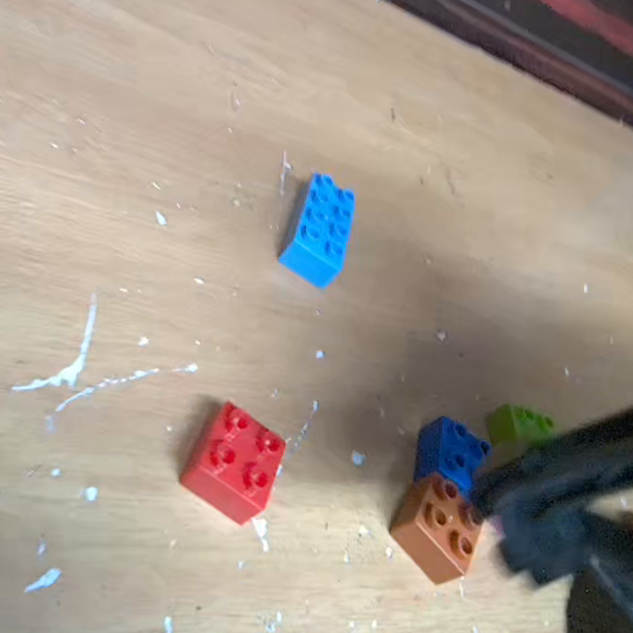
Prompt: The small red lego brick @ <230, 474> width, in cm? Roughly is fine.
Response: around 3 cm

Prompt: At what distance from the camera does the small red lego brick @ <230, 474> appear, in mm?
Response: around 248 mm

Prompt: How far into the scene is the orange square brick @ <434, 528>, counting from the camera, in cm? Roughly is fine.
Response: around 28 cm

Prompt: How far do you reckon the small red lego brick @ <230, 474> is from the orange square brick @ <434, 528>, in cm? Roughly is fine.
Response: around 10 cm

